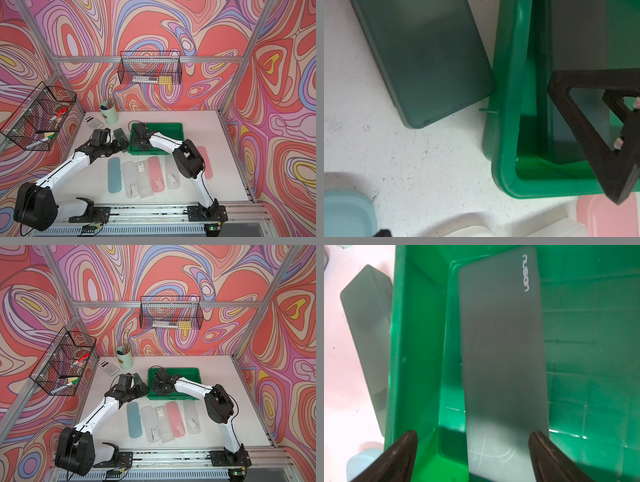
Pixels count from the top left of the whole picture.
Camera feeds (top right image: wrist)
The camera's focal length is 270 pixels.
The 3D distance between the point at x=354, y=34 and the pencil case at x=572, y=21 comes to 0.17 meters.
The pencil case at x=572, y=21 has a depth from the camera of 0.22 meters.
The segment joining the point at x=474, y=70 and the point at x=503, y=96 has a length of 0.04 meters.
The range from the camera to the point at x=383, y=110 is 0.20 meters.
